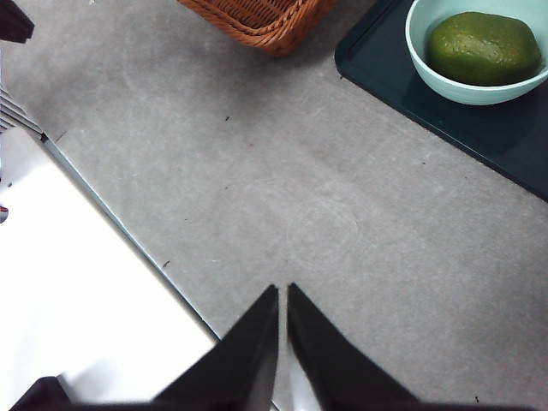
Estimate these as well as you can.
Pixel [223, 115] is at a depth of 401 mm.
The avocado near [484, 47] is at a depth of 287 mm.
Pixel [267, 220] is at a depth of 349 mm.
Pixel [42, 157] is at a depth of 452 mm.
